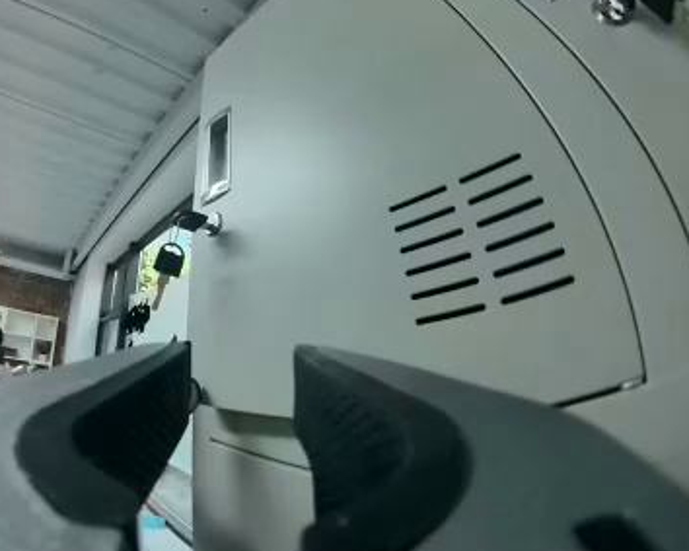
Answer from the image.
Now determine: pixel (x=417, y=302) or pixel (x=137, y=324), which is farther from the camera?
pixel (x=137, y=324)
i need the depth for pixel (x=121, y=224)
2.07m
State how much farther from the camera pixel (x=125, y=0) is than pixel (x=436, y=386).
0.61m
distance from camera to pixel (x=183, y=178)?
1.64m
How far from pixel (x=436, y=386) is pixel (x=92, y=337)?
3.85m
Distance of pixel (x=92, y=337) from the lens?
2.60m
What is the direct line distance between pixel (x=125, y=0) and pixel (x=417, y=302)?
1.62m
